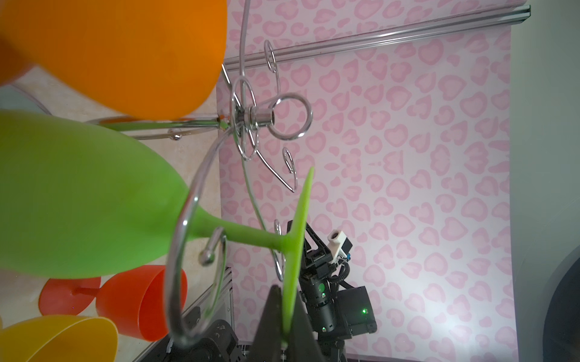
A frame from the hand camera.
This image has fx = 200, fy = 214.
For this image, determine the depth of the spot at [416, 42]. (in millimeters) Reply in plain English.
Roughly 648 mm from the viewpoint.
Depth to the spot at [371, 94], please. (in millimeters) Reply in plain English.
Maybe 686 mm.
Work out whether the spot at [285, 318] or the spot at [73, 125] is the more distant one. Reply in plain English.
That's the spot at [73, 125].
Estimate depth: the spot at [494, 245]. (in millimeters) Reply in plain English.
I'd estimate 636 mm.
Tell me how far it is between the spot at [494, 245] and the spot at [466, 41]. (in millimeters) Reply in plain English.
Somewhere around 597 mm.
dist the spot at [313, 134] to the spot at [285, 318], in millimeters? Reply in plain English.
Around 702 mm, point to point.
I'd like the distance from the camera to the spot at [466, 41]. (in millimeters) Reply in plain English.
620 mm.
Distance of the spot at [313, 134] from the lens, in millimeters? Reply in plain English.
Approximately 733 mm.
